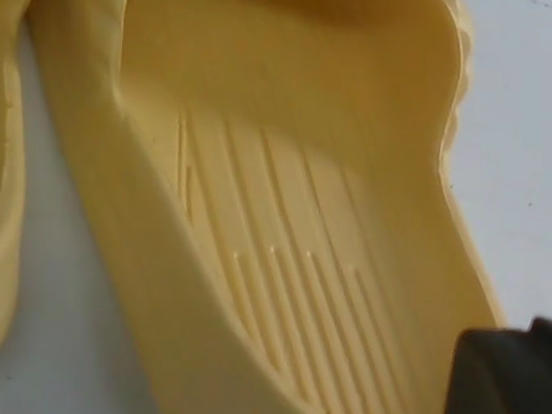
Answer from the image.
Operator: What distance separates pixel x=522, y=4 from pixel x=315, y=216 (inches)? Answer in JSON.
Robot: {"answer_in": 6.6}
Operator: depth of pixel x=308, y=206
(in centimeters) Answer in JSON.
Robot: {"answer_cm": 26.6}
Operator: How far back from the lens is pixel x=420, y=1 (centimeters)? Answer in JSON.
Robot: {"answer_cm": 27.3}
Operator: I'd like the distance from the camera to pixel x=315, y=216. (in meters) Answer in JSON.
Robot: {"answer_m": 0.265}
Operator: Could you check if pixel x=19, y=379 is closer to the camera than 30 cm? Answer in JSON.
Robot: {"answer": true}
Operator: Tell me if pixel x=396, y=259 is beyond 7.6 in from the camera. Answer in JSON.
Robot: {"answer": true}
